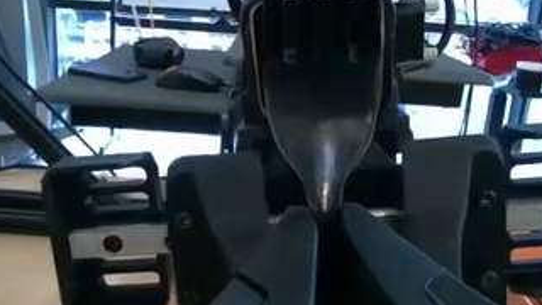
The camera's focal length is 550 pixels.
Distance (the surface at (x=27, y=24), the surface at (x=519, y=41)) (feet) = 7
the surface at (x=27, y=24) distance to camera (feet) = 8
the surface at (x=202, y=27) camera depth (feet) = 10
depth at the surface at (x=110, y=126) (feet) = 3
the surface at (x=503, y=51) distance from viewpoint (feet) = 8
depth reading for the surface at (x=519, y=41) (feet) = 8
